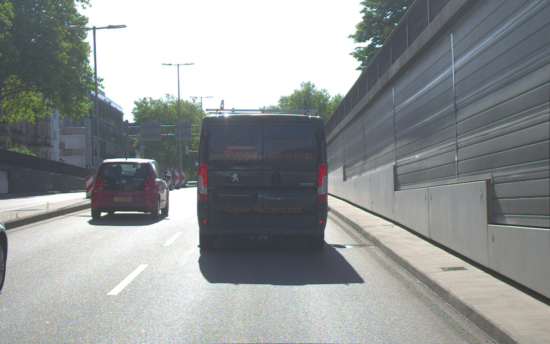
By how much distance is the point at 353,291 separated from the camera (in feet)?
36.6

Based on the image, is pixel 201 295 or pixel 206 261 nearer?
pixel 201 295

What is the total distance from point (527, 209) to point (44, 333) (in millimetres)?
4878

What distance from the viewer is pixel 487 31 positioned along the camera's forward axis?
11433 millimetres

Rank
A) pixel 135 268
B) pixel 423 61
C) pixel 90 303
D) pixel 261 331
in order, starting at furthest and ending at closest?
pixel 423 61
pixel 135 268
pixel 90 303
pixel 261 331

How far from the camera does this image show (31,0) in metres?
69.5

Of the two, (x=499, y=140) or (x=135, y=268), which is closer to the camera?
(x=499, y=140)

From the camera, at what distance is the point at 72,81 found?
77.6m

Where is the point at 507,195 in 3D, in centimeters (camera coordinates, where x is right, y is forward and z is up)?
(256, 1073, -30)

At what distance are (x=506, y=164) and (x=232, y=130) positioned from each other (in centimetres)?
502

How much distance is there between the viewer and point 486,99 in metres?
11.6

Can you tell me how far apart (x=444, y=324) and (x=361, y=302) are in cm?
160

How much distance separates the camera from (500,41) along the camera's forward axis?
1088cm

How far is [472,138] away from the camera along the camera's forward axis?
12.6 metres

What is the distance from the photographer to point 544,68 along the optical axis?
30.0 feet

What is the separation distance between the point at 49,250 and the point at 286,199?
397cm

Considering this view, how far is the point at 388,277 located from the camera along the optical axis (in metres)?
12.5

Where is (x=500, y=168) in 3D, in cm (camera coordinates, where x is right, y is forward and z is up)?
(255, 1102, 0)

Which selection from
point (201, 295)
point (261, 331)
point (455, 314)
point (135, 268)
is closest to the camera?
point (261, 331)

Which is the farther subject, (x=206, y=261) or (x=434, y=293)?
(x=206, y=261)

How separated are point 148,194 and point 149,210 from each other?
0.38 metres

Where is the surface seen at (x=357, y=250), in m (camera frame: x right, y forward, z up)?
(1.37, 15.98, -1.33)

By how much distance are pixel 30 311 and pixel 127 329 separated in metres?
1.38
